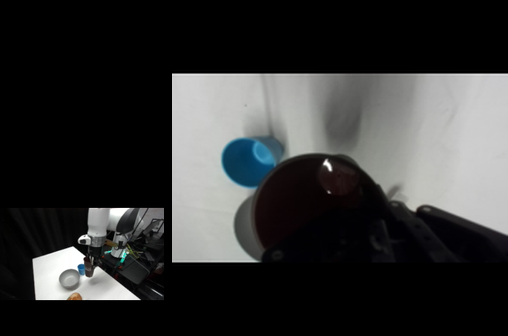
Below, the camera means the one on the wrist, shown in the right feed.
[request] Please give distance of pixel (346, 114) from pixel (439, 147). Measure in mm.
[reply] 185 mm
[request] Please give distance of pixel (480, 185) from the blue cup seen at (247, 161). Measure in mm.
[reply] 453 mm
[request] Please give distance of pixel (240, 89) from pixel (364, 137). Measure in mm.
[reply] 230 mm
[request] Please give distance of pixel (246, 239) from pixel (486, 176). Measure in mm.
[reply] 483 mm
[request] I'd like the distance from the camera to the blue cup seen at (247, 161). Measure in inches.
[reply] 12.8 in
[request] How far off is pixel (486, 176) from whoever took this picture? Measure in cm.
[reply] 36.0 cm
